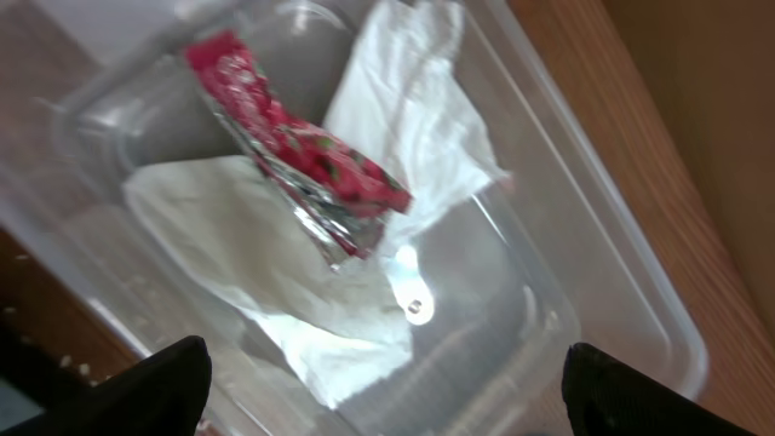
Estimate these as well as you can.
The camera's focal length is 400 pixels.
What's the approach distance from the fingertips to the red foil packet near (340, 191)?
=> 11.2cm
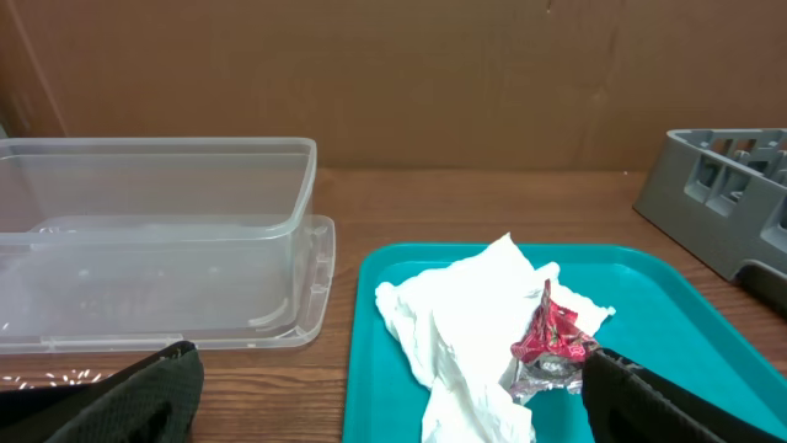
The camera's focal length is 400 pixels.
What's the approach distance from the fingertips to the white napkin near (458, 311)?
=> 18.0cm
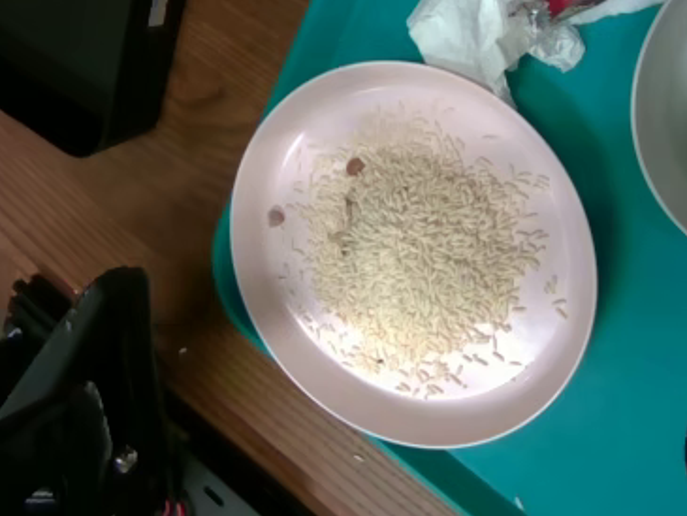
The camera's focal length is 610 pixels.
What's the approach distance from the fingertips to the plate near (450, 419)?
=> 15.6cm
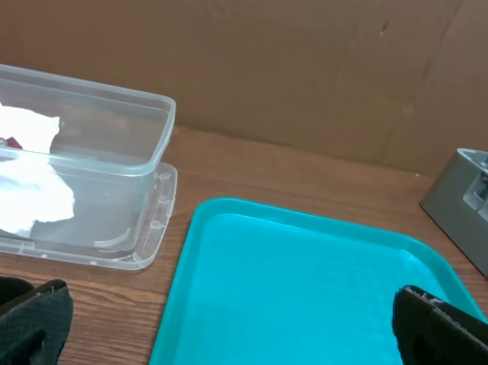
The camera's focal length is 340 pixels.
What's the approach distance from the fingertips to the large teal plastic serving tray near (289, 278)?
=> 18.9cm
